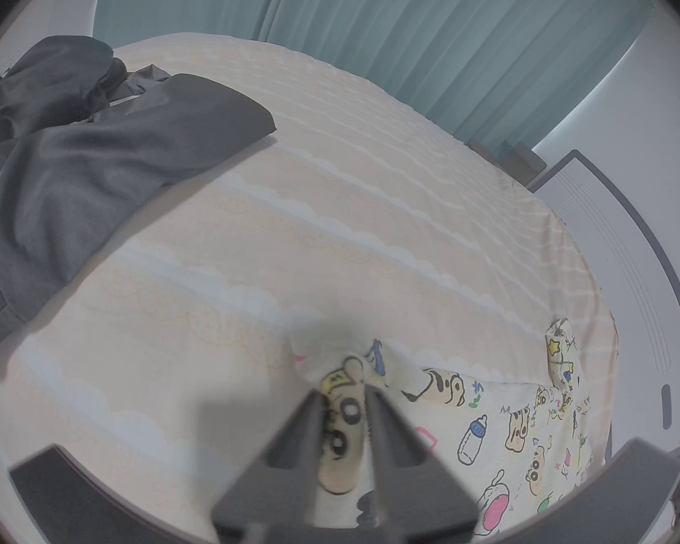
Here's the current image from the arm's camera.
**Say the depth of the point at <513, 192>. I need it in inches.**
It's roughly 23.6 inches from the lens.

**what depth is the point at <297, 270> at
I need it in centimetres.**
Approximately 12.0 centimetres.

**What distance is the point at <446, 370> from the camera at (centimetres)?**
Maybe 12.0 centimetres.

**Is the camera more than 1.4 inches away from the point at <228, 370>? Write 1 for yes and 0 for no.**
1

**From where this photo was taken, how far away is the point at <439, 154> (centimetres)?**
I'd say 42.9 centimetres.

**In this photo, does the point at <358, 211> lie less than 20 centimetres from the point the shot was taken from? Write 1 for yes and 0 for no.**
1

